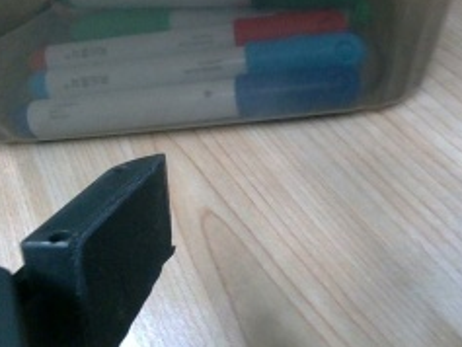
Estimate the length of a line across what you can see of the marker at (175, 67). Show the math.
True size ≈ 13.3 cm
Edges: (29, 84), (362, 47)
Size in pixels = sqrt((362 - 29)^2 + (84 - 47)^2) = 335 px
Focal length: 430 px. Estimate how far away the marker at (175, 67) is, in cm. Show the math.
Distance from the camera = focal length * true size / size in pixels = 430 * 13.3 / 335 = 17.1 cm
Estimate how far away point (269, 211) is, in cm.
14.7
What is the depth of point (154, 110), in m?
0.163
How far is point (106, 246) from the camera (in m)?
0.069
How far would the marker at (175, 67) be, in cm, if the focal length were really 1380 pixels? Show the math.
Distance from the camera = focal length * true size / size in pixels = 1380 * 13.3 / 335 = 54.8 cm
